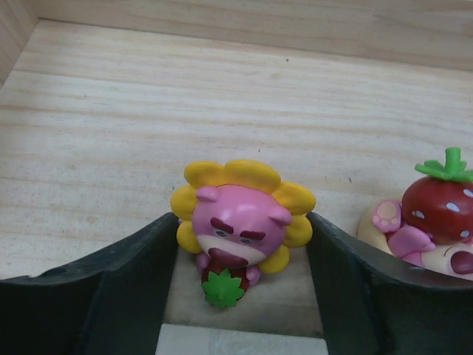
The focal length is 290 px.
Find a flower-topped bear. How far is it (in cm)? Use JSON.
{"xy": [244, 217], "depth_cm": 10.4}
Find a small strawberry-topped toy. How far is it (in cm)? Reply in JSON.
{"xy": [426, 227], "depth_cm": 11.8}
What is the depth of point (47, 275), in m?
0.070
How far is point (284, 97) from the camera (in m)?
0.192
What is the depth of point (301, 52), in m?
0.210
